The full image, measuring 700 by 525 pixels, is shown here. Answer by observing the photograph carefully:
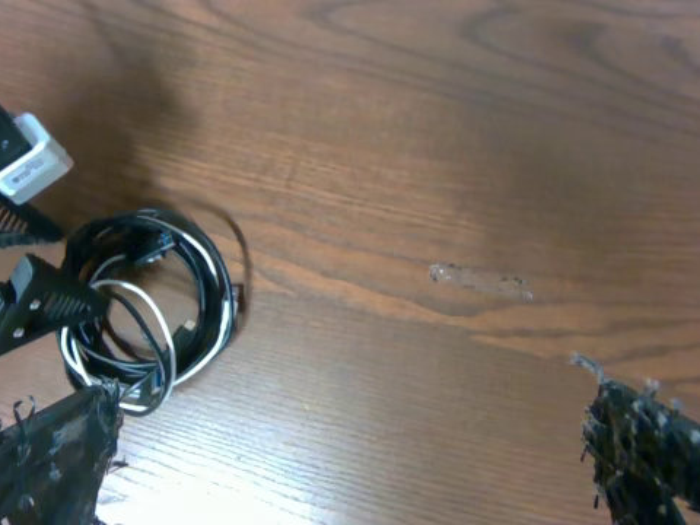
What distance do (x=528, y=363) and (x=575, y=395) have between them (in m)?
0.041

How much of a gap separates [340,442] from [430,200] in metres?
0.201

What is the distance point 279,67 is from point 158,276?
0.205 meters

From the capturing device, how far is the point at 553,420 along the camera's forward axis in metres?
0.353

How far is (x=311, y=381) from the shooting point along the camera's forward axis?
364 millimetres

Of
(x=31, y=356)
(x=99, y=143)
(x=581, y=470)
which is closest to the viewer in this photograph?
(x=581, y=470)

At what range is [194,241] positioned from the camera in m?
0.369

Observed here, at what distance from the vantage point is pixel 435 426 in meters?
0.355

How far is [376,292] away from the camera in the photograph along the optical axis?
373mm

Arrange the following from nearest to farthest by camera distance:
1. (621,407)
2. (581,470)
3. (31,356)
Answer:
(621,407) → (581,470) → (31,356)

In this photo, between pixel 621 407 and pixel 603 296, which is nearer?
pixel 621 407

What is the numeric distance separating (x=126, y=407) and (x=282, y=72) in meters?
0.302

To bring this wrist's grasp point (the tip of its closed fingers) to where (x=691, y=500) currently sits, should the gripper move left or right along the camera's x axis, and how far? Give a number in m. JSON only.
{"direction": "right", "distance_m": 0.048}

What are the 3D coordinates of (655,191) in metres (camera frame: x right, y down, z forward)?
(0.243, -0.056, 0.378)

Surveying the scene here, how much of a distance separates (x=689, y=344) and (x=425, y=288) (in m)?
0.202

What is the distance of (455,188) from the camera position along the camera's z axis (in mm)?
384

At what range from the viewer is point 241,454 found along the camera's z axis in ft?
1.172

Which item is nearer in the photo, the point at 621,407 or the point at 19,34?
the point at 621,407

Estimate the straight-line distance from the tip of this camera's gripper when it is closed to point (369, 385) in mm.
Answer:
274

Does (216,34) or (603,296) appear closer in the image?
(603,296)

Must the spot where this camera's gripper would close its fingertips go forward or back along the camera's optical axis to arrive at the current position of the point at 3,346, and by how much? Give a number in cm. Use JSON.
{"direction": "forward", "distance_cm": 18.4}

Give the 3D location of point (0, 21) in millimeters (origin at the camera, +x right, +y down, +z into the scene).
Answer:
(-322, -222, 426)

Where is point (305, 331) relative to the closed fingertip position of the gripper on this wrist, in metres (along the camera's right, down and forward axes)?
(-0.033, 0.020, 0.275)

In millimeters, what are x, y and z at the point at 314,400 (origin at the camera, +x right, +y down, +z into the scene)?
(-27, 105, 362)

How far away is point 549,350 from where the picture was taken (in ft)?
1.184

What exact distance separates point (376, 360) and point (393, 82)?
0.762 ft

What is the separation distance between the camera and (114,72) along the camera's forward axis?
41.3 centimetres
